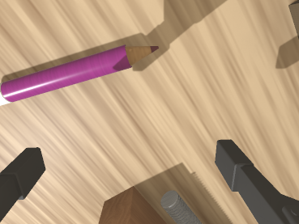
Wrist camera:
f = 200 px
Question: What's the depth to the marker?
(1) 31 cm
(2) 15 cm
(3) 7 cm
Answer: (2) 15 cm

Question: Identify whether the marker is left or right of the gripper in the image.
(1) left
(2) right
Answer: (1) left

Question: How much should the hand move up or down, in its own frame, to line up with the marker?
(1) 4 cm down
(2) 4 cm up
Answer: (2) 4 cm up

